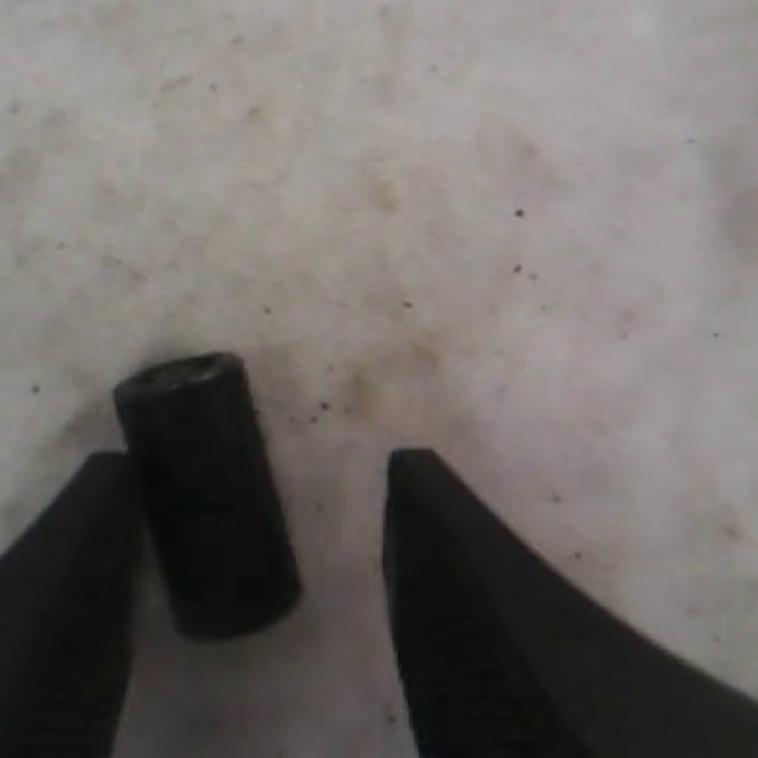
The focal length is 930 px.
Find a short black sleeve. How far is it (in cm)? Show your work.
Pixel: (205, 491)
Endpoints: (145, 514), (273, 479)
Apparent size = √((273 - 145)² + (514 - 479)²) = 133 px
Physical size ≈ 1.7 cm
Depth = focal length · physical size / apparent size = 930 · 1.7 / 133 = 11.9 cm
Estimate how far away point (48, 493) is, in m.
0.128
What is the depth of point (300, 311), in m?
0.134
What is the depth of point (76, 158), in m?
0.128
